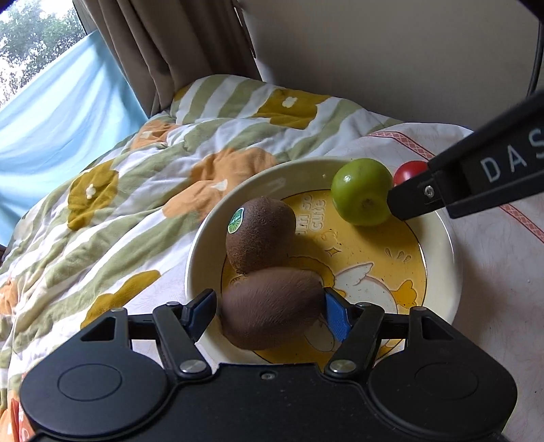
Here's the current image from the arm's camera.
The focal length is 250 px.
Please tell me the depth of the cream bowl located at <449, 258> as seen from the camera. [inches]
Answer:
I'd estimate 5.6 in.
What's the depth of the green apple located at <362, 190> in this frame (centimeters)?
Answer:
Approximately 17.2 cm.
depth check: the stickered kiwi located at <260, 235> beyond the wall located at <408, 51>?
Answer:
no
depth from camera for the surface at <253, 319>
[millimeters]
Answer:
I'd estimate 124 mm.
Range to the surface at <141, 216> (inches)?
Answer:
23.1 in or so.
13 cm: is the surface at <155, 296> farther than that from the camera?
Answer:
yes
